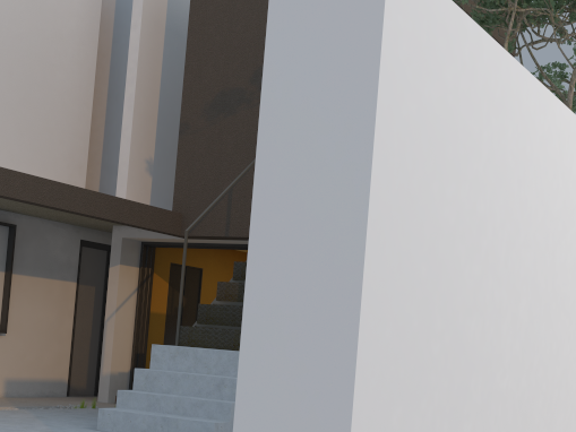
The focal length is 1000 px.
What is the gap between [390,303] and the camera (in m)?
3.63

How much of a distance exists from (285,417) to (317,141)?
39.0 inches

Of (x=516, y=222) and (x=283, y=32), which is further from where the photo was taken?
(x=516, y=222)

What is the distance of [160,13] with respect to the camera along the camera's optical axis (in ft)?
43.4

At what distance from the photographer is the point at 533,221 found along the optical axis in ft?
16.5

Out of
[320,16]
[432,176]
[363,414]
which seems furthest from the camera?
[432,176]

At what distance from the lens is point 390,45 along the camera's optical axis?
11.8 feet

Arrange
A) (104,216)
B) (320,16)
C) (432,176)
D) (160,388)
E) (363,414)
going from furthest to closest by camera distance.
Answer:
(104,216), (160,388), (432,176), (320,16), (363,414)

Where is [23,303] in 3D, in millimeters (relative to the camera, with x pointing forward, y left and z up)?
(12303, 3171, -1068)

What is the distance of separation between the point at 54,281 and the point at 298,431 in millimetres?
9716

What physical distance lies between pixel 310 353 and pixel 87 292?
401 inches

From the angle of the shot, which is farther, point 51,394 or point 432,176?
point 51,394

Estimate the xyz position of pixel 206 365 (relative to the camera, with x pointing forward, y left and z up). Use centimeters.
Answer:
(844, 69, -126)

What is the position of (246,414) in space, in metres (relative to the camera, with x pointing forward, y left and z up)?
(3.60, 0.15, -0.72)

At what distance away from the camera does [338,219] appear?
11.6 ft

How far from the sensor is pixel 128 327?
12.7m

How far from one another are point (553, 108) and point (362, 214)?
2.20m

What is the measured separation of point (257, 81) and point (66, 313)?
156 inches

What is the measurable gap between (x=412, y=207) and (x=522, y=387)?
1617 mm

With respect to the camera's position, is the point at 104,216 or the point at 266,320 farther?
the point at 104,216

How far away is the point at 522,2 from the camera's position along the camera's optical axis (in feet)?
31.3

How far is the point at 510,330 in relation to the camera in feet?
15.6

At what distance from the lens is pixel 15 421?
8.50 meters
